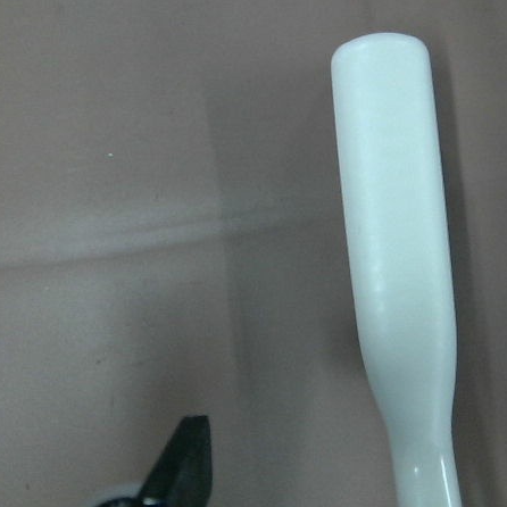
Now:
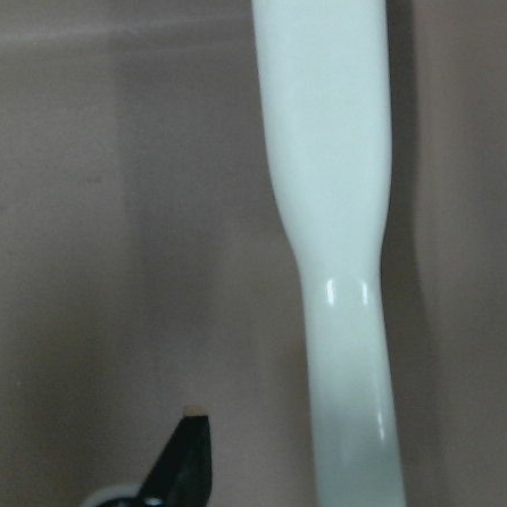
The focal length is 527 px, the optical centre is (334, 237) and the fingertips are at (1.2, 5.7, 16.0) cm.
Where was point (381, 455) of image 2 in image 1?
out of view
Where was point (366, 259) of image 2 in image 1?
[441, 432]
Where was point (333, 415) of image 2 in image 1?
out of view
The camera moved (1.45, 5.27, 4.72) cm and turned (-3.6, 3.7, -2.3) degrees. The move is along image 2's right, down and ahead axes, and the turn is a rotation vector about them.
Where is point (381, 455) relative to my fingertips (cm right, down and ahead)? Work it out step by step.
Same point in image 1: out of view, so can't triangulate
Estimated depth ≈ 15.5 cm
Right of the camera = (x - centre x) * depth / focal length = (381 - 334) * 15.5 / 527 = 1.4 cm
Down from the camera = (y - centre y) * depth / focal length = (455 - 237) * 15.5 / 527 = 6.4 cm
From the fingertips = (right, down, depth) - fingertips = (1.4, 6.4, 15.5) - (1.2, 5.7, 16.0) = (0.2, 0.7, -0.5) cm
Between the fingers? yes
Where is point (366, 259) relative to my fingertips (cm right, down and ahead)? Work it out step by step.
Same point in image 1: (441, 432)
Lens distortion: small
Without the rotation = (441, 432) rotated by (3.6, -3.7, 2.3) degrees = (397, 397)
Parallax in y = 397 - 259 = 138 px
Pixels from centre = 397 - 237 = 160 px
Depth = (focal length * move down - pixels from centre * move ahead) / parallax = (527 * 5.27 - 160 * 4.72) / 138 = (2777.29 - 755.2) / 138 = 2022.09 / 138 = 14.7 cm
Right of the camera = (x - centre x) * depth / focal length = (366 - 334) * 14.7 / 527 = 0.9 cm
Down from the camera = (y - centre y) * depth / focal length = (259 - 237) * 14.7 / 527 = 0.6 cm
From the fingertips = (right, down, depth) - fingertips = (0.9, 0.6, 14.7) - (1.2, 5.7, 16.0) = (-0.3, -5.1, -1.3) cm
Between the fingers? no
